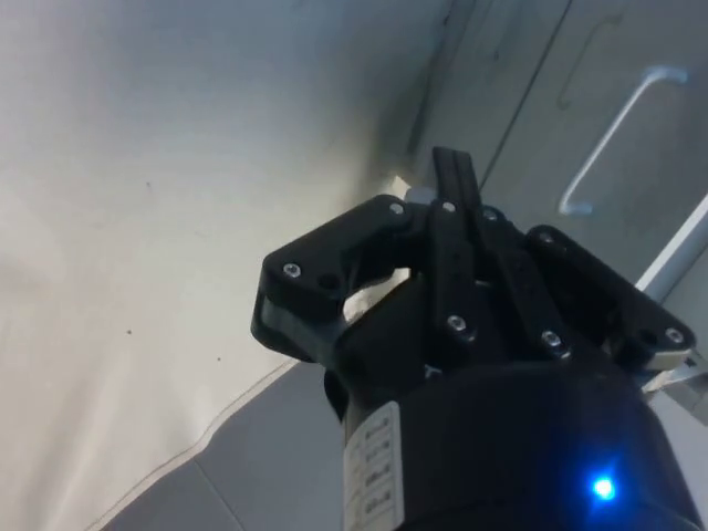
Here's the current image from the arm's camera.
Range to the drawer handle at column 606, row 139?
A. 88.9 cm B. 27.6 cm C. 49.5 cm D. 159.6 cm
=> C. 49.5 cm
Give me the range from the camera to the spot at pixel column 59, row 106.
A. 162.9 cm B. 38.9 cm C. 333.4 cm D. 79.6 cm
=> B. 38.9 cm
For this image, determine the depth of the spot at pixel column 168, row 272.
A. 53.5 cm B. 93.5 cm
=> A. 53.5 cm
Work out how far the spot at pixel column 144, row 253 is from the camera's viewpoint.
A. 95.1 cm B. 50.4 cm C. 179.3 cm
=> B. 50.4 cm
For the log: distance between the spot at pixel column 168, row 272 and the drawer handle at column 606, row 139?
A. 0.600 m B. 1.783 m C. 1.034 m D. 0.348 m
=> D. 0.348 m
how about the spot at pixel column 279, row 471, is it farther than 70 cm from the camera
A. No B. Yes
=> B. Yes
